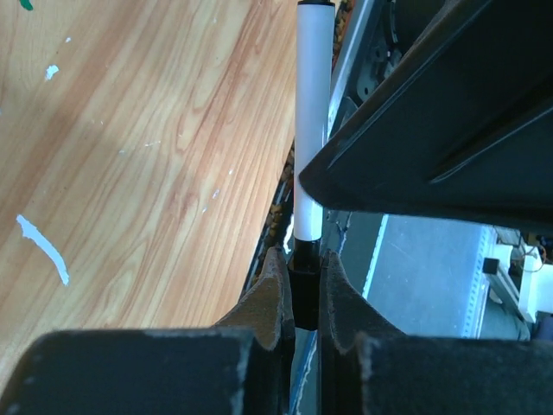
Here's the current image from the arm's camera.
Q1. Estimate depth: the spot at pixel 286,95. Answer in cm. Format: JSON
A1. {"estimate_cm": 25.4}

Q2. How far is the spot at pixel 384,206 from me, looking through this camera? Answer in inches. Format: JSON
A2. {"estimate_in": 3.8}

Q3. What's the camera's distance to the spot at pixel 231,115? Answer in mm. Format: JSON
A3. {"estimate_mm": 222}

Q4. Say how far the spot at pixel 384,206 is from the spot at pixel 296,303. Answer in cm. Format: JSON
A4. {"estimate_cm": 3.4}

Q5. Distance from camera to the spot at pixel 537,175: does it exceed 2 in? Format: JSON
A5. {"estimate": true}

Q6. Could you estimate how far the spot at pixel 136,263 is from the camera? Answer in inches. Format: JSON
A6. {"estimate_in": 7.4}

